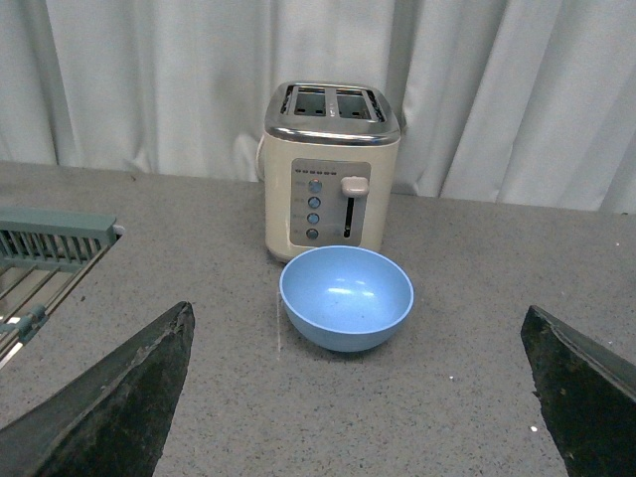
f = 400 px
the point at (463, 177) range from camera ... 27.0 in.
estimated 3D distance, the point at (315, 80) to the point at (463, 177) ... 11.8 in.
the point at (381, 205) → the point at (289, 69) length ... 11.4 in.
